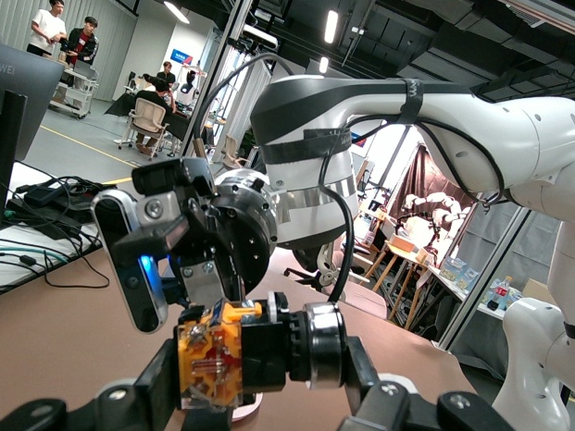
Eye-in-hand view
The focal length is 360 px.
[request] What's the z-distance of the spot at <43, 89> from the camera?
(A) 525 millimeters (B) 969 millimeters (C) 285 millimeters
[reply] (B)
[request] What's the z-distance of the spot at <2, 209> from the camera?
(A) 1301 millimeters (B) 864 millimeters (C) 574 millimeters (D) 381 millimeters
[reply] (B)
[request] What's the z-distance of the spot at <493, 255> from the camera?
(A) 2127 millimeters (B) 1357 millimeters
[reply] (B)
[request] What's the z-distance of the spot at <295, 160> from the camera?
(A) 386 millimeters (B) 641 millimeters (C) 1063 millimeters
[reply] (A)
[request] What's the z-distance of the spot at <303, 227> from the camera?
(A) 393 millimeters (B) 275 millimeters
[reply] (A)
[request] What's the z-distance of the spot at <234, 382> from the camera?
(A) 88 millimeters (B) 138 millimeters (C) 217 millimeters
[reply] (B)
